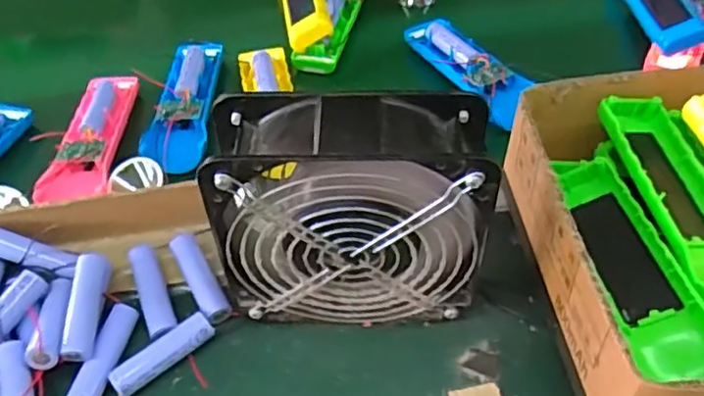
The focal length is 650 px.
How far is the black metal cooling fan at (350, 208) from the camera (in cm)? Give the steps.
Opposite edges: (197, 178), (501, 178)
Physical size ≈ 17.6 cm
Size in pixels = 501 - 197 = 304 px
Depth = focal length · physical size / size in pixels = 650 · 17.6 / 304 = 37.6 cm
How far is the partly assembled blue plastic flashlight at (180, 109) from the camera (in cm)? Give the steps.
Opposite edges: (218, 43), (165, 172)
Physical size ≈ 12.0 cm
Size in pixels = √((218 - 165)² + (172 - 43)²) = 139 px
Depth = focal length · physical size / size in pixels = 650 · 12.0 / 139 = 56.1 cm
